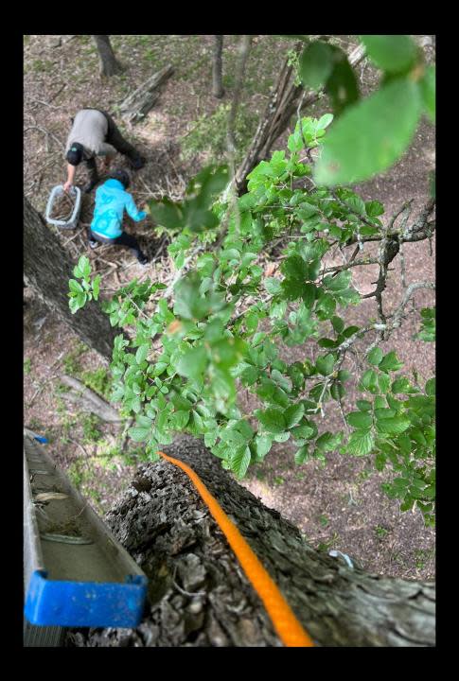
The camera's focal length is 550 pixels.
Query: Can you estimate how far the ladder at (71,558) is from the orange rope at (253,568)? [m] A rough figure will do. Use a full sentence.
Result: Measured in 3D, the distance from the orange rope at (253,568) to the ladder at (71,558) is 0.37 meters.
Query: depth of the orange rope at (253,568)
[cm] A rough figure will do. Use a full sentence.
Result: Measured from the camera, the orange rope at (253,568) is 108 centimeters away.
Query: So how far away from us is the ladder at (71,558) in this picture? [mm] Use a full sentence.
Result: From the viewpoint of this photo, the ladder at (71,558) is 1132 millimeters away.
